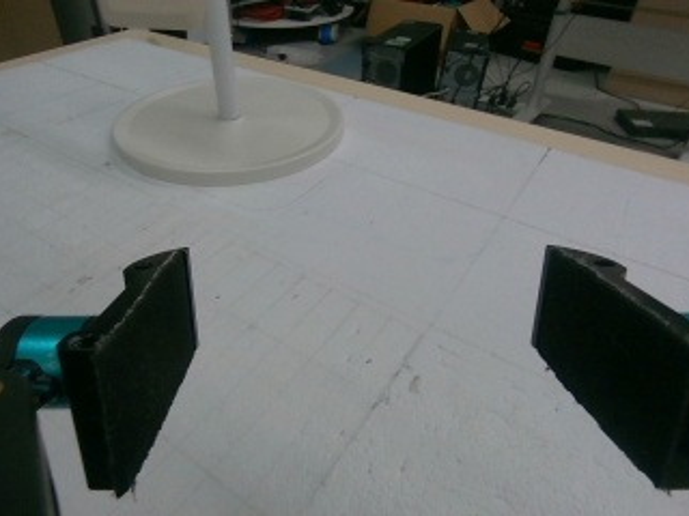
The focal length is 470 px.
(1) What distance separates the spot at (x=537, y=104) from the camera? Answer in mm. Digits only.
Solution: 1962
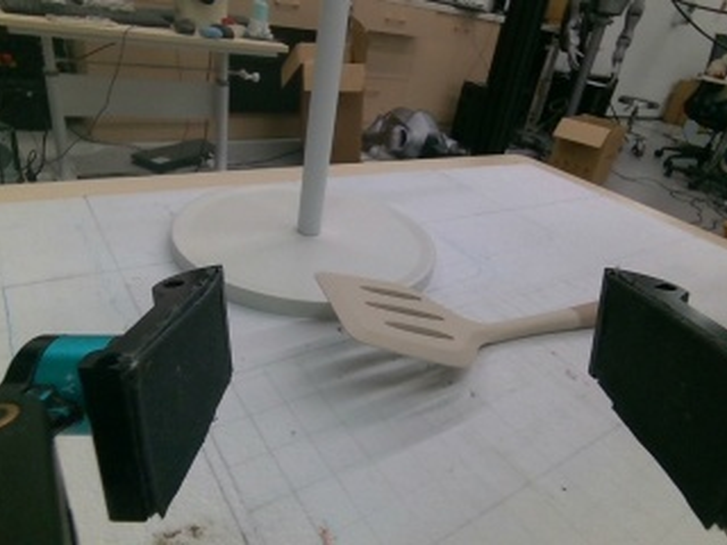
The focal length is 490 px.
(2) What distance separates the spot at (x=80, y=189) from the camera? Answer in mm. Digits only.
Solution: 433
